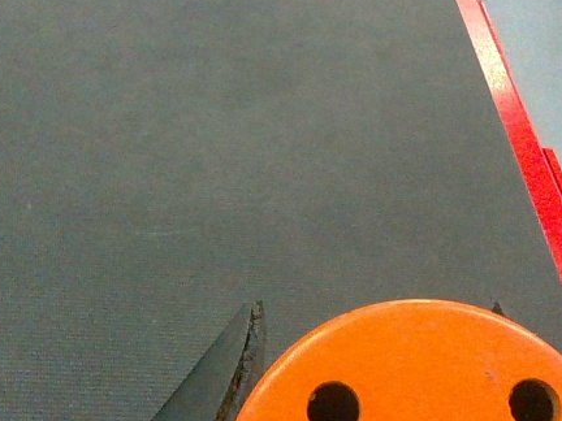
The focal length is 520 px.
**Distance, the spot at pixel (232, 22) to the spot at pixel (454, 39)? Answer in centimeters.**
Around 23.1 cm

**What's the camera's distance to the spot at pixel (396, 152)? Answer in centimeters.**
Around 40.1 cm

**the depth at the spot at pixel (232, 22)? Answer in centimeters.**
Around 51.9 cm

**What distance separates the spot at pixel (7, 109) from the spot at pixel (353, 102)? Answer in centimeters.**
Around 27.1 cm

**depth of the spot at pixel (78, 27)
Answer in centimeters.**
Around 49.4 cm

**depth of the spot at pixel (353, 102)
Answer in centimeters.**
Around 44.2 cm

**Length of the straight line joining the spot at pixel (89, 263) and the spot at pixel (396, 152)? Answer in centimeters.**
Around 23.3 cm

